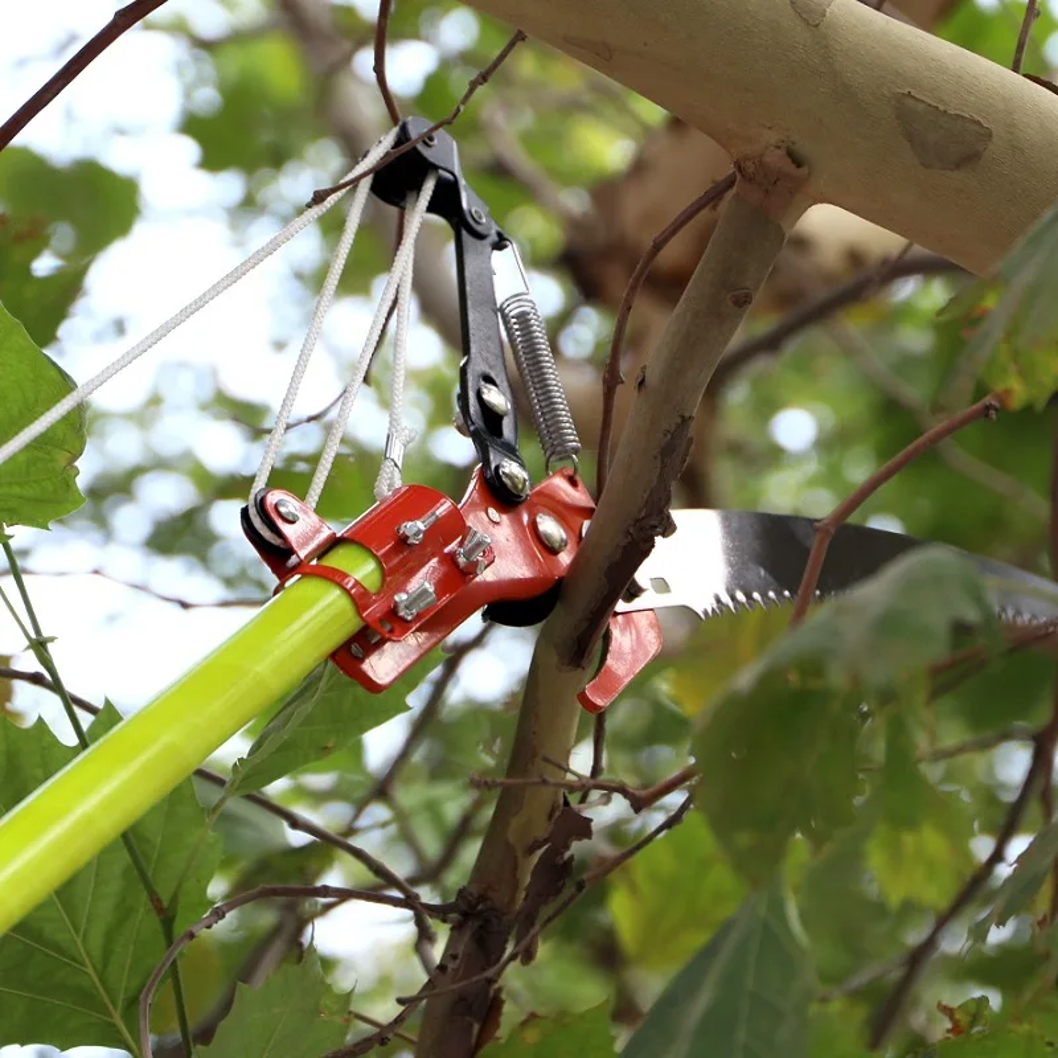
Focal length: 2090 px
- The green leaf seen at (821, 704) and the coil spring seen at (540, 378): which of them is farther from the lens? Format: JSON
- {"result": "coil spring"}
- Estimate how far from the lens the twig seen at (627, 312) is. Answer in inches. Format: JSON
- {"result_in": 39.0}
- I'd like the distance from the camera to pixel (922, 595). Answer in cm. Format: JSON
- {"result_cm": 66.1}
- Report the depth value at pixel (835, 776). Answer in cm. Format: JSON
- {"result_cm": 73.4}
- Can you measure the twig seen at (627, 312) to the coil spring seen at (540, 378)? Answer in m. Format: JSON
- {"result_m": 0.052}
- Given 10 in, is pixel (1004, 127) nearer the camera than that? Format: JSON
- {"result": false}
